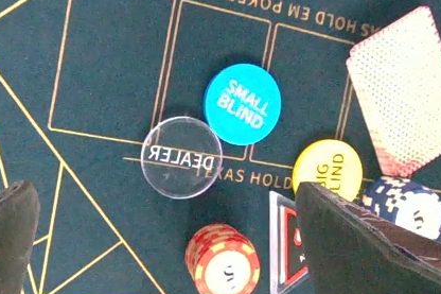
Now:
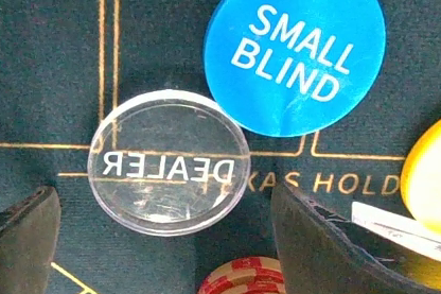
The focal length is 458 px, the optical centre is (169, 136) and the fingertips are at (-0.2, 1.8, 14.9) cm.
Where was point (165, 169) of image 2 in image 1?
[179, 158]
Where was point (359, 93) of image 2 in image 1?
[271, 126]
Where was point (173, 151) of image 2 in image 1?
[184, 148]
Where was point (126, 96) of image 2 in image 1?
[165, 117]
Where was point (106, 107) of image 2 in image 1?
[155, 122]
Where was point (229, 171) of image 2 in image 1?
[210, 163]
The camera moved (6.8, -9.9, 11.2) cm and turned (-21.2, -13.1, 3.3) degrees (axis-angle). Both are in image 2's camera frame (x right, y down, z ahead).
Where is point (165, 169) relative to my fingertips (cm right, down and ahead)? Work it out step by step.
Same point in image 1: (179, 158)
Lens distortion: small
Without the rotation = (179, 158) rotated by (21.2, 13.1, -3.3) degrees = (287, -24)
Shift in y = -24 - 169 = -193 px
Pixels from centre = -24 - 136 = -160 px
Depth = (focal length × move down - pixels from centre × move ahead) / shift = (458 × (-9.9) - (-160) × 11.2) / (-193) = (-4534.2 - (-1792)) / (-193) = -2742.2 / (-193) = 14.2 cm
Right of the camera = (x - centre x) × depth / focal length = (165 - 169) × 14.2 / 458 = -0.1 cm
Down from the camera = (y - centre y) × depth / focal length = (169 - 136) × 14.2 / 458 = 1.0 cm
From the fingertips = (right, down, depth) - fingertips = (-0.1, 1.0, 14.2) - (-0.2, 1.8, 14.9) = (0.1, -0.8, -0.7) cm
Would closing now pinch that exact spot? maybe
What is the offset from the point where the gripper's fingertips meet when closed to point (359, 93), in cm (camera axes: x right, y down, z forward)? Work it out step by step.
Same point in image 1: (271, 126)
Lens distortion: small
Without the rotation = (271, 126) rotated by (21.2, 13.1, -3.3) degrees = (399, -74)
Shift in y = -74 - 93 = -167 px
Pixels from centre = -74 - 136 = -210 px
Depth = (focal length × move down - pixels from centre × move ahead) / shift = (458 × (-9.9) - (-210) × 11.2) / (-167) = (-4534.2 - (-2352)) / (-167) = -2182.2 / (-167) = 13.1 cm
Right of the camera = (x - centre x) × depth / focal length = (359 - 169) × 13.1 / 458 = 5.4 cm
Down from the camera = (y - centre y) × depth / focal length = (93 - 136) × 13.1 / 458 = -1.2 cm
From the fingertips = (right, down, depth) - fingertips = (5.4, -1.2, 13.1) - (-0.2, 1.8, 14.9) = (5.6, -3.0, -1.8) cm
Would closing now pinch that exact spot? no
